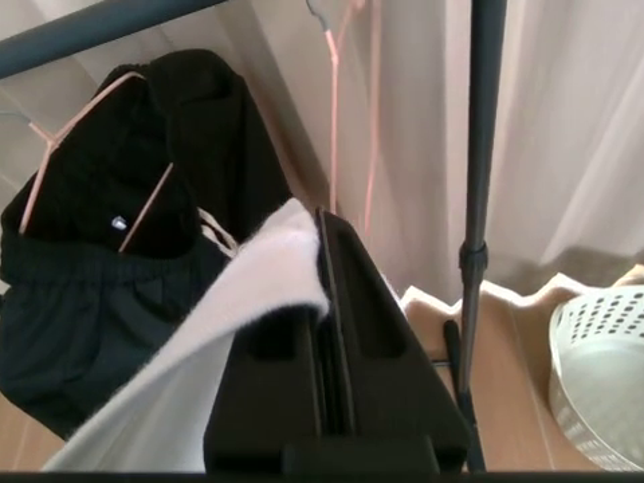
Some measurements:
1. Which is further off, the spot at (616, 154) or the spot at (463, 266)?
The spot at (616, 154)
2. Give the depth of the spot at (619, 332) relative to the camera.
Approximately 1.109 metres
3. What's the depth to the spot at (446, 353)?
Approximately 1.261 metres
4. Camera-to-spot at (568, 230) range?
Approximately 0.961 metres
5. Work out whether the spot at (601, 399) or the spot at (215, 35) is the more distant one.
The spot at (601, 399)
